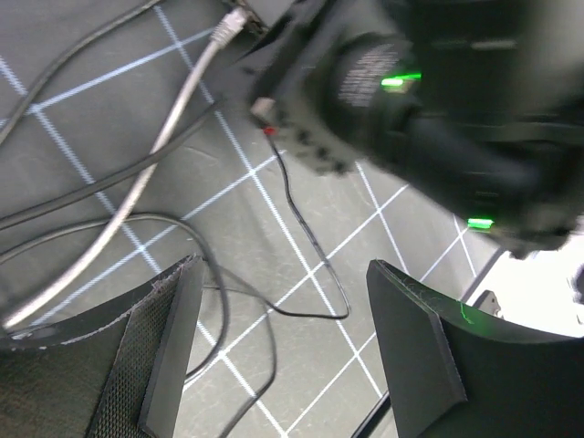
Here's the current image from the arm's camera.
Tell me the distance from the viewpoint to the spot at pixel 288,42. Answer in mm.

172mm

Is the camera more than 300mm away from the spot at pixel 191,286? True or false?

false

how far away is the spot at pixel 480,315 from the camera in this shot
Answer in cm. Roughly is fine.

9cm

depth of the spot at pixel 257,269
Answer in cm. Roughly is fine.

30cm

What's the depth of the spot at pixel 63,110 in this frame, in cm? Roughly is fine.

22cm

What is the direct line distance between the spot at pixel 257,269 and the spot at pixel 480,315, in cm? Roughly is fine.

23cm

